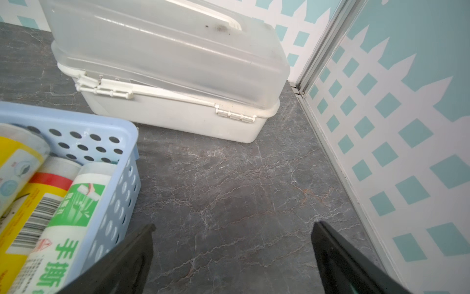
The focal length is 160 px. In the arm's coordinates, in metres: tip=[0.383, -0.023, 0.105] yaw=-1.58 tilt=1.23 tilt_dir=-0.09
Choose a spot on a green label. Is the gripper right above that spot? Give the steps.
Green label: at (76, 209)
Going straight down, the gripper lands at: (210, 266)
Offset right in the image: about -0.111 m
Offset up in the image: about 0.022 m
Image right, in the arm's axes = (cos(yaw), sin(yaw)) = (cos(-1.58), sin(-1.58)) = (-0.009, -1.000)
Image up, in the arm's axes = (-sin(yaw), cos(yaw)) = (1.000, -0.009)
Move = offset right * image right + offset up * image up = -0.111 * (-0.009, -1.000) + 0.022 * (1.000, -0.009) = (0.023, 0.111) m
New position = tip + move = (0.383, -0.023) + (0.023, 0.111) = (0.406, 0.088) m
Distance to move = sqrt(0.023^2 + 0.111^2) = 0.113 m
Lined up (within 0.02 m)? 0.113 >= 0.02, so no
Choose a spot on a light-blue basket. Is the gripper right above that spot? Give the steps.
Light-blue basket: at (85, 138)
Going straight down, the gripper lands at: (210, 266)
Offset right in the image: about -0.127 m
Offset up in the image: about 0.073 m
Image right, in the arm's axes = (cos(yaw), sin(yaw)) = (cos(-1.58), sin(-1.58)) = (-0.009, -1.000)
Image up, in the arm's axes = (-sin(yaw), cos(yaw)) = (1.000, -0.009)
Move = offset right * image right + offset up * image up = -0.127 * (-0.009, -1.000) + 0.073 * (1.000, -0.009) = (0.074, 0.126) m
New position = tip + move = (0.383, -0.023) + (0.074, 0.126) = (0.457, 0.103) m
Distance to move = sqrt(0.074^2 + 0.126^2) = 0.146 m
Lined up (within 0.02 m)? 0.146 >= 0.02, so no
